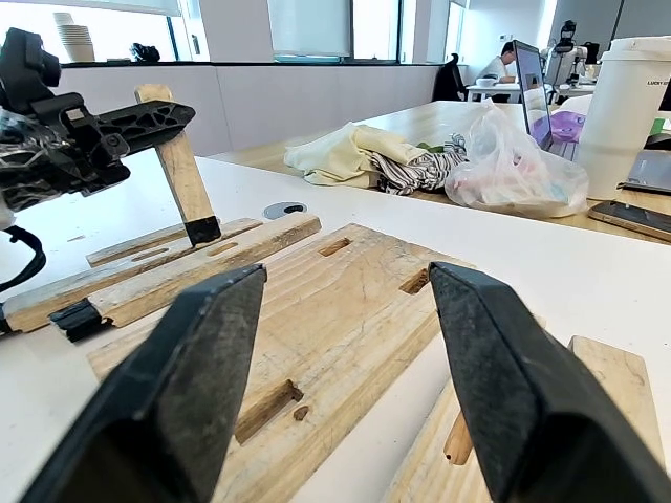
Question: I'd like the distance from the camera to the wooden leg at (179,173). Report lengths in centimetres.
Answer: Approximately 28.2 centimeters

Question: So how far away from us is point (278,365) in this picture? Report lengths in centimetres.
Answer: Approximately 17.4 centimeters

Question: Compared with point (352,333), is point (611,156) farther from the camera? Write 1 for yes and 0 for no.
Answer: 1

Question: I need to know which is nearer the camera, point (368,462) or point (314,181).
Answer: Point (368,462)

